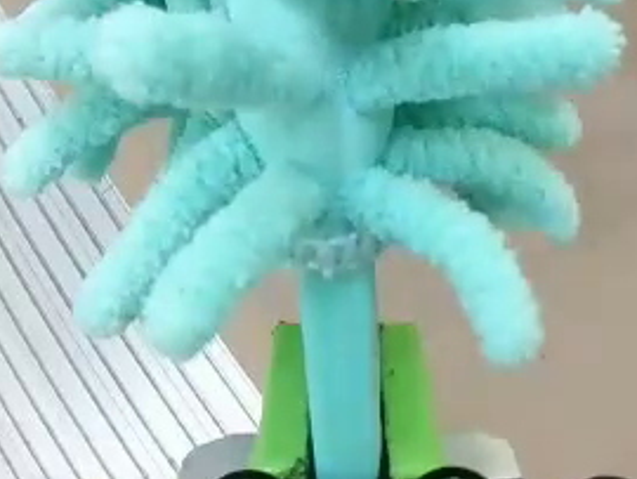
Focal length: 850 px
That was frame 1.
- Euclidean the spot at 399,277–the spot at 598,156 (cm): 17.8
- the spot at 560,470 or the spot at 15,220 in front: spot at 560,470
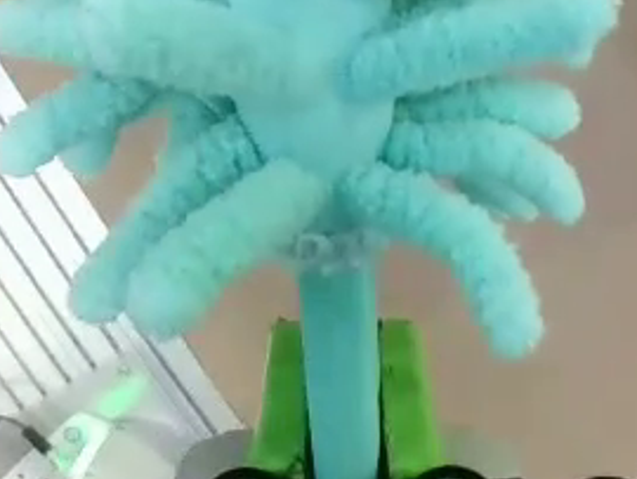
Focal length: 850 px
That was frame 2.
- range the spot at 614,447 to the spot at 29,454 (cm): 53.3
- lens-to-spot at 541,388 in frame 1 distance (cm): 60.0
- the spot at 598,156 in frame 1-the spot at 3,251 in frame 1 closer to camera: spot at 598,156 in frame 1
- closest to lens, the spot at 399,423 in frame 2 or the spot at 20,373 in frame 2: spot at 399,423 in frame 2
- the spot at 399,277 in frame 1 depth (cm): 63.7
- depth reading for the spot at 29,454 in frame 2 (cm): 77.6
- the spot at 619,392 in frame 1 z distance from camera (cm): 58.7
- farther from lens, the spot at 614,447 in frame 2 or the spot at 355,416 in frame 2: spot at 614,447 in frame 2
